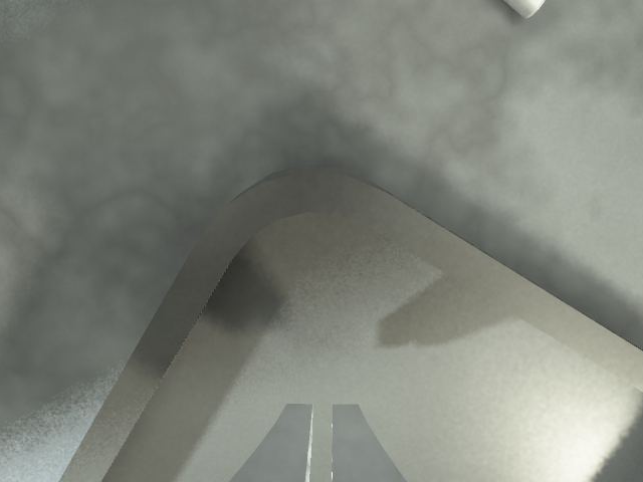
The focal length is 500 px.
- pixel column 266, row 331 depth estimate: 11.6 cm
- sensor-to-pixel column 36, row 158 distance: 11.0 cm
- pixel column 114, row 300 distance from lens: 11.6 cm
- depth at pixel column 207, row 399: 11.9 cm
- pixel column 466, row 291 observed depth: 11.5 cm
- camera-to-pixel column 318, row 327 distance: 11.6 cm
